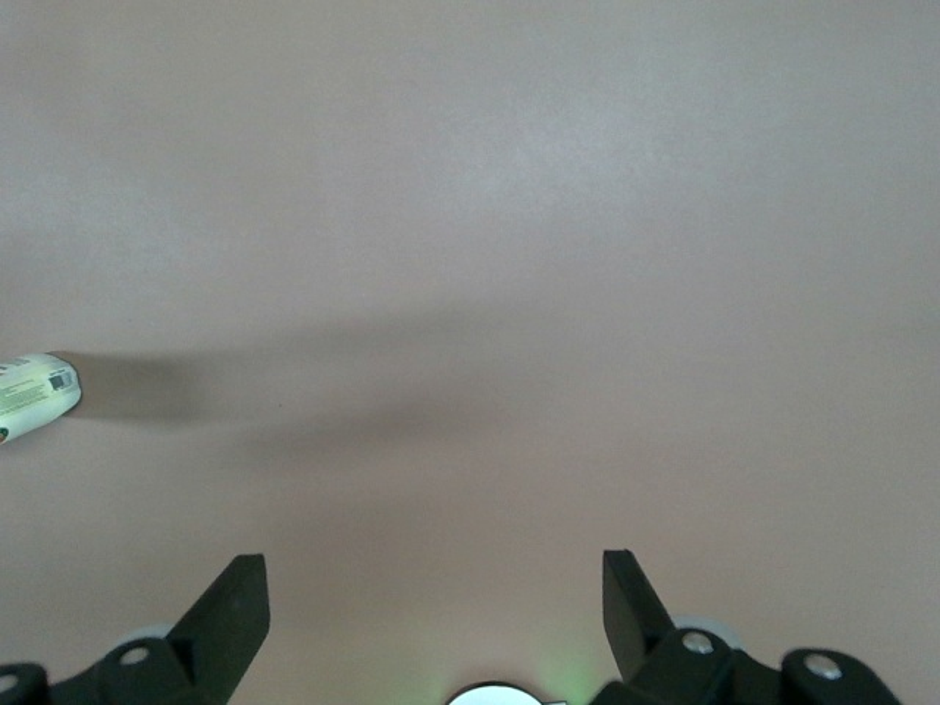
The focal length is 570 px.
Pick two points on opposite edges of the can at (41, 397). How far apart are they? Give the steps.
True size ≈ 7.7 cm
Opposite edges: (41, 354), (41, 426)
Size in pixels = 426 − 354 = 72 px
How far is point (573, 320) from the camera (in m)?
0.60
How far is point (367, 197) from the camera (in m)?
0.57
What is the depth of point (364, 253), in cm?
58.5
